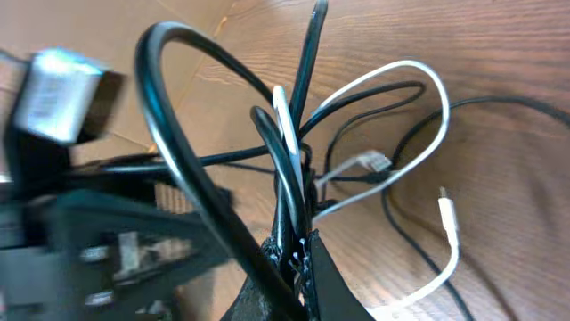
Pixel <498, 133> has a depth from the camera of 9in.
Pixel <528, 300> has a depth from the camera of 7in.
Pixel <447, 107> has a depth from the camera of 10in.
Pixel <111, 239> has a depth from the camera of 5in.
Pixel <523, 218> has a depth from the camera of 8in.
